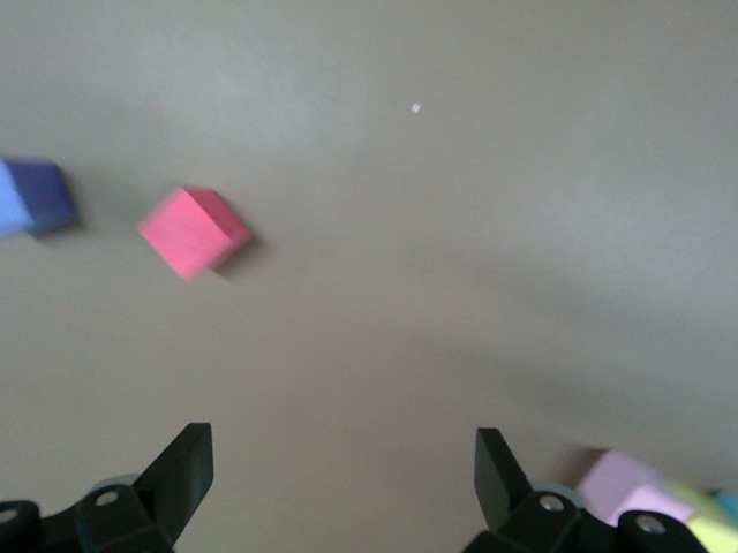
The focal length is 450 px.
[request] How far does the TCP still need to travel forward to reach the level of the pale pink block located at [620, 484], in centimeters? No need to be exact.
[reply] 27 centimeters in the pointing direction.
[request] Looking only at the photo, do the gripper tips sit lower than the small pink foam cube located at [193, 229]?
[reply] Yes.
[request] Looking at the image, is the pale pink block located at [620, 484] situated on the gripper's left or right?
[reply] I'm going with right.
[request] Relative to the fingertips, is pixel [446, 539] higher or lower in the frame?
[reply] In the frame, pixel [446, 539] appears lower than the fingertips.
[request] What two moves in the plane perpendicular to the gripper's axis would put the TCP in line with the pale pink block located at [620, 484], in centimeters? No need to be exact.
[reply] The gripper should go 26 centimeters right and 17 centimeters down.
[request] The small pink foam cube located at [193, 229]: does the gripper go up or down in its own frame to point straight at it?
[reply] Move the gripper up.
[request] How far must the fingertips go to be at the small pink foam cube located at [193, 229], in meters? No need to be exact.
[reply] 0.30 meters.
